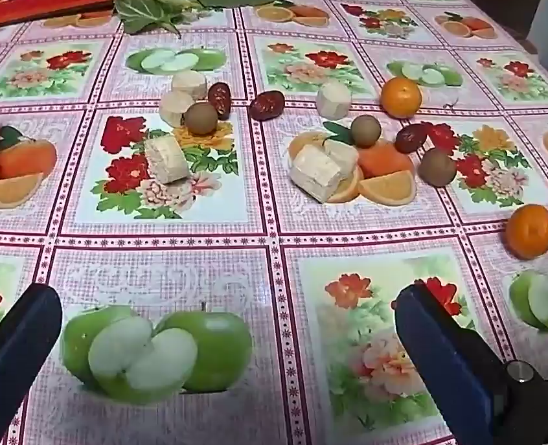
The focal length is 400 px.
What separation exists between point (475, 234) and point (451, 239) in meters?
0.021

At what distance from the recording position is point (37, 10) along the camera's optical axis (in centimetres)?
33.5

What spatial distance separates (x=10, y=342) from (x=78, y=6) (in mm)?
417

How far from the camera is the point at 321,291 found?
0.647 ft

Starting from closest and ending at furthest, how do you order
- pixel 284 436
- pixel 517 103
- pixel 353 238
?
pixel 284 436
pixel 353 238
pixel 517 103

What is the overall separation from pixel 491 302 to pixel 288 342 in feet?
0.396

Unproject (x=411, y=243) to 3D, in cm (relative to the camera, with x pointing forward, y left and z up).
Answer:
(22.3, -8.0, -1.3)

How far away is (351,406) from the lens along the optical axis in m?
0.162

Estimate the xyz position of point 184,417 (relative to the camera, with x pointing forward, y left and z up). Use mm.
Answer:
(150, 34, -82)

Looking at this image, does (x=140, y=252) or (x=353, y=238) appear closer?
(x=140, y=252)

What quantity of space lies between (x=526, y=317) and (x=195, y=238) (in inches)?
7.79

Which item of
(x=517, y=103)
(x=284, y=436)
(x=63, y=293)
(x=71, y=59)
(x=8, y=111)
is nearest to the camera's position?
(x=284, y=436)

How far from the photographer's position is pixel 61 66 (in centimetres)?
29.2

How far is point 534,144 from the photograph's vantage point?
0.977ft

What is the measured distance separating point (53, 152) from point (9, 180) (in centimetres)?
3.6

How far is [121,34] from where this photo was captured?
1.109 ft

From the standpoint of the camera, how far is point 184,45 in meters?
0.328

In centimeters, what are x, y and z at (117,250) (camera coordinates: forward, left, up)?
(19.5, 8.0, -1.6)

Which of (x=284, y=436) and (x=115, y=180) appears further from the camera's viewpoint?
(x=115, y=180)

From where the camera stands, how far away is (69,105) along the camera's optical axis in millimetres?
261

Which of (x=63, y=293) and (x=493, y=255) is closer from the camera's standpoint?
(x=63, y=293)

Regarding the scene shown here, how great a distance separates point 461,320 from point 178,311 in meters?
0.146

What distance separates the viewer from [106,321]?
0.170 meters
